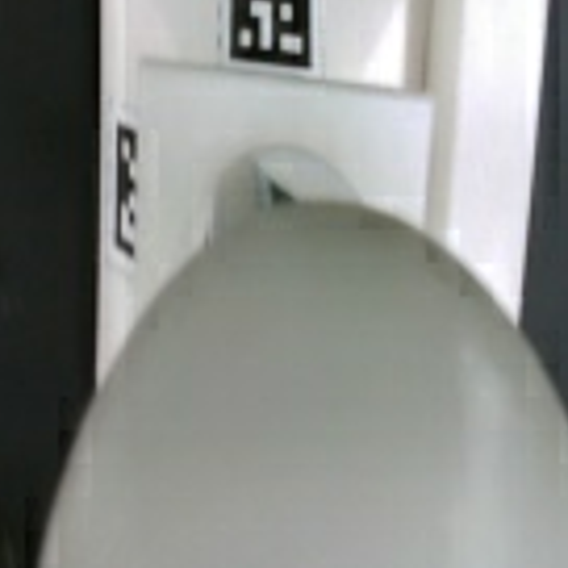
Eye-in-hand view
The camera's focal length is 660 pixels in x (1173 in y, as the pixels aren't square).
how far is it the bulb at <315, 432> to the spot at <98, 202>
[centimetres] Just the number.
13.0
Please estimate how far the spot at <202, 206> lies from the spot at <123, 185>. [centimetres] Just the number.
5.4
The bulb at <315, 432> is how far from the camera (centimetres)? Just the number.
6.8
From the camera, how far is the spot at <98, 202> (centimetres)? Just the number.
18.3
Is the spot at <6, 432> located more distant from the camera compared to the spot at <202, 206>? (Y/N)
Y
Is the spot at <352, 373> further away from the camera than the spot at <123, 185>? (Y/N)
N
